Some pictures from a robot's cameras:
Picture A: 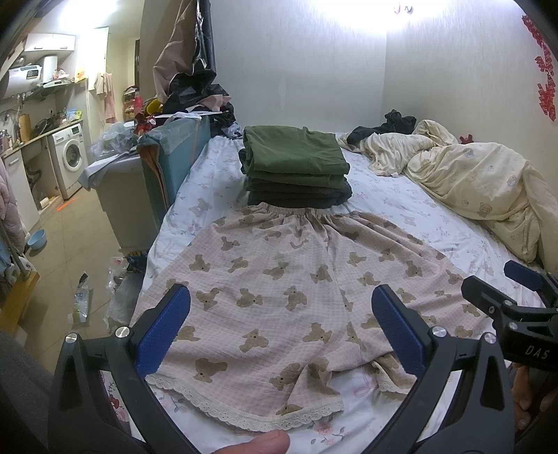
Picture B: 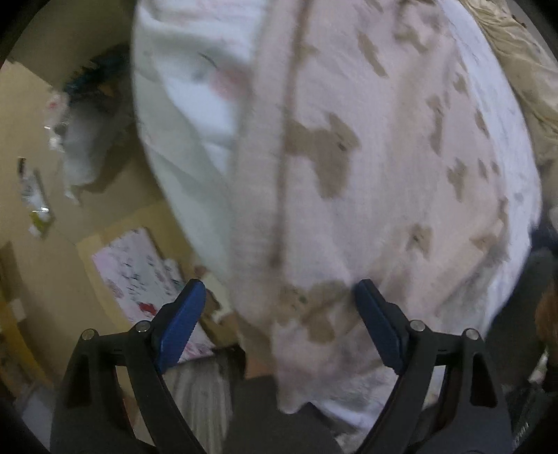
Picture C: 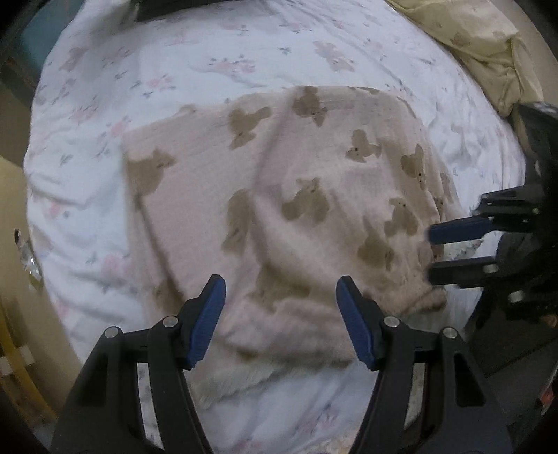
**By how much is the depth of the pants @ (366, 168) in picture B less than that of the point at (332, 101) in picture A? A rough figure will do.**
139 cm

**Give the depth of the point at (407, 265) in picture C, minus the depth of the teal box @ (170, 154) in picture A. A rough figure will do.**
-31 cm

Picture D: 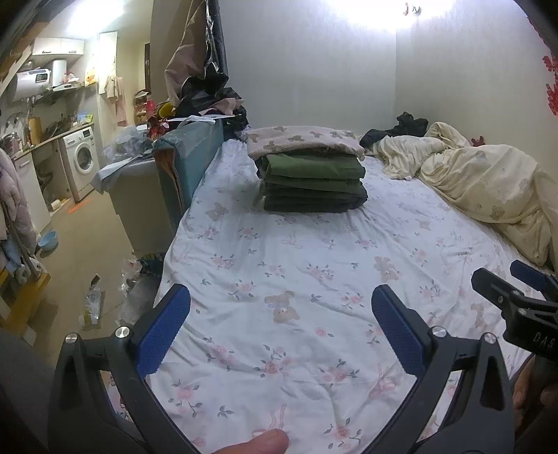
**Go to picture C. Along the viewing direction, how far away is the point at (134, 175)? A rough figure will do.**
14 cm

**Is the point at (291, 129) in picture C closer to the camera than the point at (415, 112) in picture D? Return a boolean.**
true

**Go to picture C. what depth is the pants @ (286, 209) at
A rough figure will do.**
16 cm

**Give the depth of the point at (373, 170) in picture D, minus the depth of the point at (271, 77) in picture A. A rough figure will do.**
-41 cm

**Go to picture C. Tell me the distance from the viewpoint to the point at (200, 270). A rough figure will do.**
13 cm

